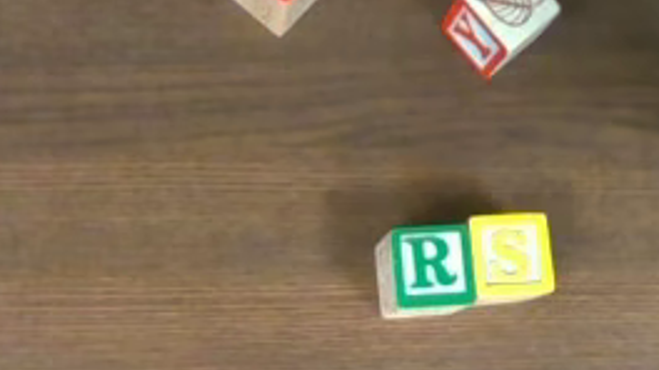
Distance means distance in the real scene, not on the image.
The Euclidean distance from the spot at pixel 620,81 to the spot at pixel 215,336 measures 205 mm.
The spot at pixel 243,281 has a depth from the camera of 314 mm.
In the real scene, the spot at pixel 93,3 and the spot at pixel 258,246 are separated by 116 mm, point to point.
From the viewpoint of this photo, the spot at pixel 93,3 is 336 mm away.
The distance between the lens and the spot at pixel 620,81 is 356 mm.
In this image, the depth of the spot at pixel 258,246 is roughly 318 mm.
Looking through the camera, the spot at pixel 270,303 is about 313 mm away.
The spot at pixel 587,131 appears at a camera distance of 348 mm.
